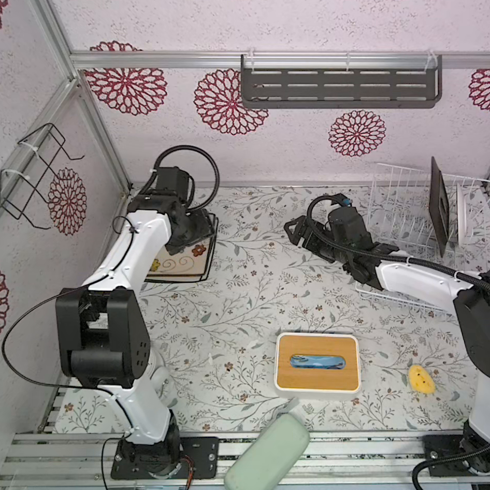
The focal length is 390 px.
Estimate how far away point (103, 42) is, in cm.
92.1
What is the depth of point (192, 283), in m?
1.00
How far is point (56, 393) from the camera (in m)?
0.86
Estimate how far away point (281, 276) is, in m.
1.02
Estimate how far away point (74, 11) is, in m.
0.87
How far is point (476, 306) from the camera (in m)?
0.50
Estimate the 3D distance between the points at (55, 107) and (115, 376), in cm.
67.8
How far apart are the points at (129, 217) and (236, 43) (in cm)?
54.0
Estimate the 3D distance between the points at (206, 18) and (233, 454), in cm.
94.0
